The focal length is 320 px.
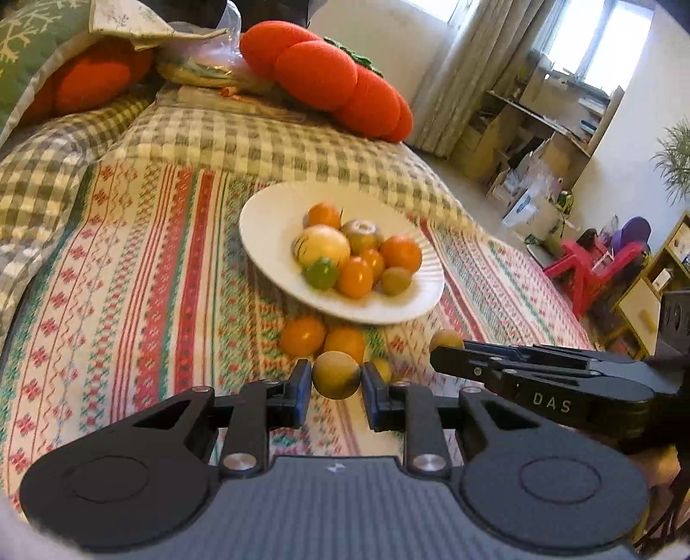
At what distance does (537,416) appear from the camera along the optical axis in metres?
0.075

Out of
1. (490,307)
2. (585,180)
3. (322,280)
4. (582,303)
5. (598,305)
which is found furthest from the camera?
(585,180)

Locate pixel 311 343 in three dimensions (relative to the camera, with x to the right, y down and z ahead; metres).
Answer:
(-0.018, 0.039, 0.252)

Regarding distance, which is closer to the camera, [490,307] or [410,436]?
[410,436]

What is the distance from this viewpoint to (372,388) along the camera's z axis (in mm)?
119

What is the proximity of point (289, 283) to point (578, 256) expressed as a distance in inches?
54.00

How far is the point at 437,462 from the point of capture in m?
0.064

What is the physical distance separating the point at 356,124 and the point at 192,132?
0.288m

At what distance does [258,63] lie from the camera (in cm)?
43.7

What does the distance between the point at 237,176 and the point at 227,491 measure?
1.186ft

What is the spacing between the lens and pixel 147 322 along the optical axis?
227 mm

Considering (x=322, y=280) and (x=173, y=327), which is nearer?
(x=173, y=327)

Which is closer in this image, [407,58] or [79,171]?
[79,171]

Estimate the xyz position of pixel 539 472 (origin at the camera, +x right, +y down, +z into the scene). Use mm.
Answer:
(45, 39, 52)

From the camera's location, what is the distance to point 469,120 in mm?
2345

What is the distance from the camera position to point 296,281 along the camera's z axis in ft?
0.908

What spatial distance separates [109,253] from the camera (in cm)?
25.5

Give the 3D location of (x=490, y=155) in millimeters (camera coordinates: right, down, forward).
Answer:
(1321, -1180, 2319)

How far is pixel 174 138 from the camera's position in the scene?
1.027 feet

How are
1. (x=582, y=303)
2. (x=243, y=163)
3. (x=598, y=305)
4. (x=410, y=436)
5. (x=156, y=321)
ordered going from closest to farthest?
(x=410, y=436) < (x=156, y=321) < (x=243, y=163) < (x=582, y=303) < (x=598, y=305)

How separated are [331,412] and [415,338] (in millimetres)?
130

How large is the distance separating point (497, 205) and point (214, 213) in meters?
2.135

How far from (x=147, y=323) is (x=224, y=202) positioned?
0.180 m
